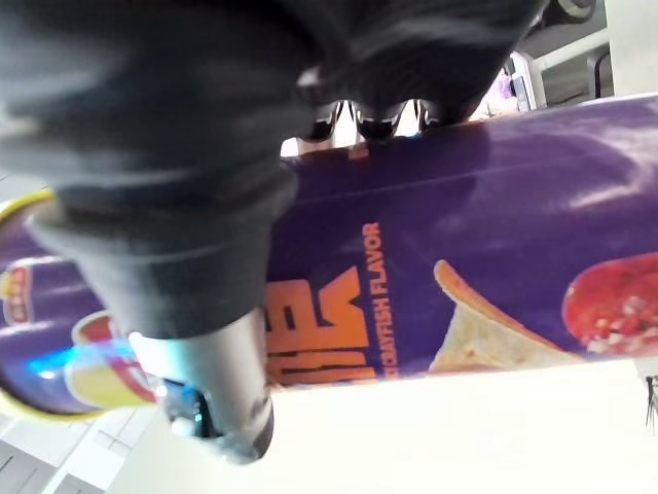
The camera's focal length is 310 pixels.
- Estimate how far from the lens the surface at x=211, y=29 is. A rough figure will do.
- I'd estimate 4 centimeters.
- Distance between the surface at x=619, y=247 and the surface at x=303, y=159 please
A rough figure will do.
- ~8 centimeters
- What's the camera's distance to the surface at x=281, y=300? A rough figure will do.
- Approximately 8 centimeters.
